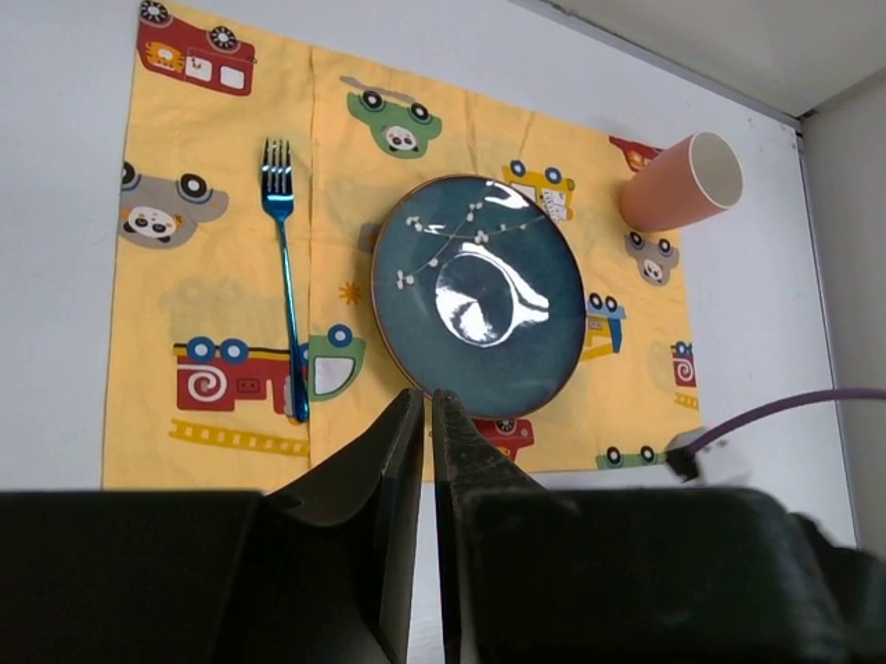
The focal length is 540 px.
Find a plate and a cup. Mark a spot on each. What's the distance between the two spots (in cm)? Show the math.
Plate: at (478, 300), depth ≈ 47.7 cm
Cup: at (694, 180), depth ≈ 50.7 cm
Difference across the image ≈ 23.6 cm
Depth difference = 50.7 − 47.7 = 3.0 cm
Total distance = √(difference across the image² + depth difference²) = √(23.6² + 3.0²) = 23.8 cm
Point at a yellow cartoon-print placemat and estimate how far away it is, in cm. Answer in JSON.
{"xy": [198, 374], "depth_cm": 36.8}
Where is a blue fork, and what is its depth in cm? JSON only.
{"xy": [278, 199], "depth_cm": 41.3}
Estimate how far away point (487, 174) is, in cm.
51.8
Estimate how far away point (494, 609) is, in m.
0.03
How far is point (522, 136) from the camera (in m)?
0.55
